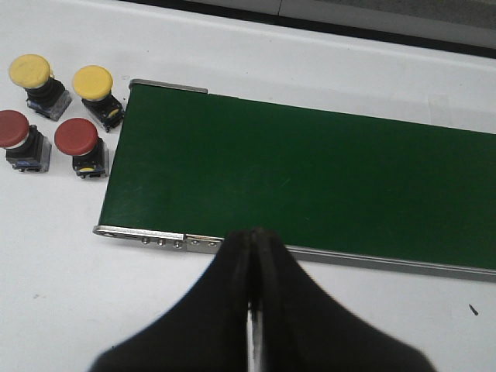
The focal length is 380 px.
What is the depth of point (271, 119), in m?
0.394
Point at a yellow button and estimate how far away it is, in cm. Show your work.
Location: (91, 83)
Edges: (73, 82), (112, 82)
Size in pixels = 112 − 73 = 39 px
Physical size ≈ 3.7 cm
Distance from the camera = focal length × physical size / size in pixels = 380 × 3.7 / 39 = 36.1 cm
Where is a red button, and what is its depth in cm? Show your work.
Location: (76, 136)
Edges: (76, 118), (76, 155)
Size in pixels = 155 − 118 = 37 px
Physical size ≈ 3.7 cm
Distance from the camera = focal length × physical size / size in pixels = 380 × 3.7 / 37 = 38.0 cm
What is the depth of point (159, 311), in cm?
37.9
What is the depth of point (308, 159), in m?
0.382
